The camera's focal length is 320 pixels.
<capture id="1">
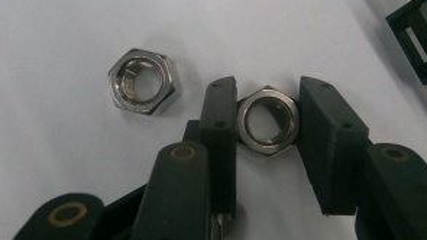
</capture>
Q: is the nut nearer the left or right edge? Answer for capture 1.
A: left
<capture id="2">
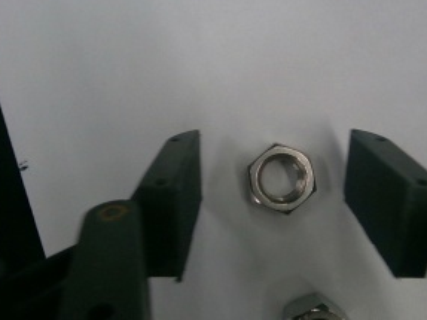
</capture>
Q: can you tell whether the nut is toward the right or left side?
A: right
